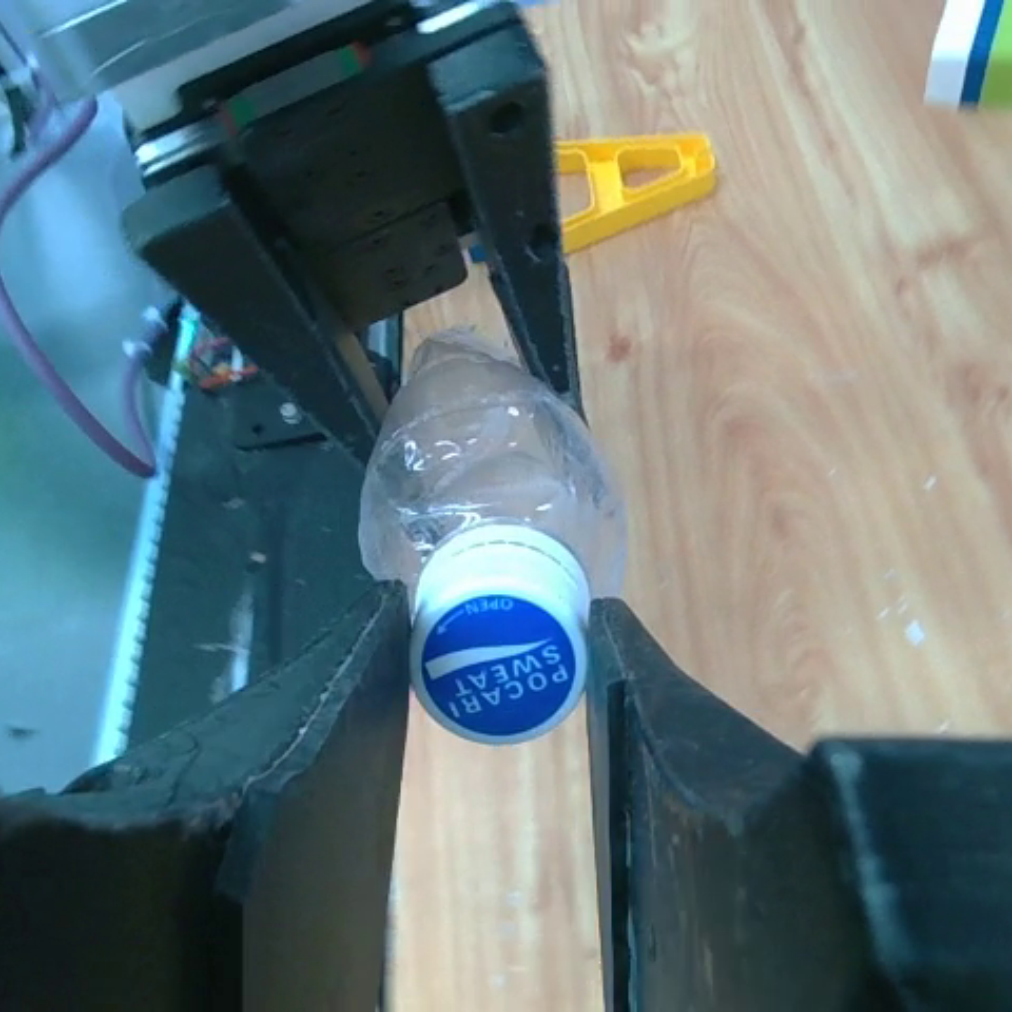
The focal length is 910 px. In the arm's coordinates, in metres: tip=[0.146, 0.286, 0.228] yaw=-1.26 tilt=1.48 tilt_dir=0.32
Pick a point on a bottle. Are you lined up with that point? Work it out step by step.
Bottle: at (521, 580)
Where the gripper would land, going straight down: (498, 610)
Gap right in the image: about 0.007 m
Gap up in the image: about -0.002 m
Image right, in the arm's axes = (cos(yaw), sin(yaw)) = (cos(-1.26), sin(-1.26)) = (0.306, -0.952)
Image up, in the arm's axes = (-sin(yaw), cos(yaw)) = (0.952, 0.306)
Move = gap right * image right + gap up * image up = 0.007 * (0.306, -0.952) + (-0.002) * (0.952, 0.306) = (0.000, -0.007) m
New position = tip + move = (0.146, 0.286) + (0.000, -0.007) = (0.146, 0.279) m
Distance to move = sqrt(0.000^2 + (-0.007)^2) = 0.007 m
Lined up (within 0.02 m)? 0.007 < 0.02, so yes
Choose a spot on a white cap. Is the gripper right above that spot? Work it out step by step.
White cap: at (496, 663)
Where the gripper would land, going straight down: (498, 610)
Gap right in the image: about 0.001 m
Gap up in the image: about -0.012 m
Image right, in the arm's axes = (cos(yaw), sin(yaw)) = (cos(-1.26), sin(-1.26)) = (0.306, -0.952)
Image up, in the arm's axes = (-sin(yaw), cos(yaw)) = (0.952, 0.306)
Move = gap right * image right + gap up * image up = 0.001 * (0.306, -0.952) + (-0.012) * (0.952, 0.306) = (-0.011, -0.005) m
New position = tip + move = (0.146, 0.286) + (-0.011, -0.005) = (0.135, 0.281) m
Distance to move = sqrt((-0.011)^2 + (-0.005)^2) = 0.012 m
Lined up (within 0.02 m)? 0.012 < 0.02, so yes
